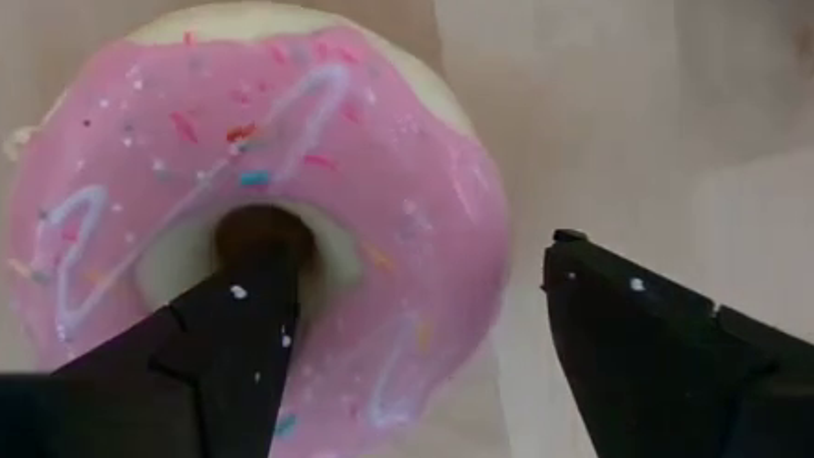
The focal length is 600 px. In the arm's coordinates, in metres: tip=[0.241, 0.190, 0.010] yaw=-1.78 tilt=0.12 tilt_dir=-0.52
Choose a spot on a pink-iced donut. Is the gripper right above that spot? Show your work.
Pink-iced donut: at (261, 215)
Spot straight below the gripper: (420, 251)
Gap right in the image ~ -0.028 m
Gap up in the image ~ 0.009 m
Image right, in the arm's axes = (cos(yaw), sin(yaw)) = (cos(-1.78), sin(-1.78)) = (-0.208, -0.978)
Image up, in the arm's axes = (-sin(yaw), cos(yaw)) = (0.978, -0.208)
Move = gap right * image right + gap up * image up = -0.028 * (-0.208, -0.978) + 0.009 * (0.978, -0.208) = (0.015, 0.026) m
New position = tip + move = (0.241, 0.190) + (0.015, 0.026) = (0.256, 0.216) m
Length of the move = sqrt(0.015**2 + 0.026**2) = 0.030 m
Lined up (within 0.02 m)? 0.030 >= 0.02, so no
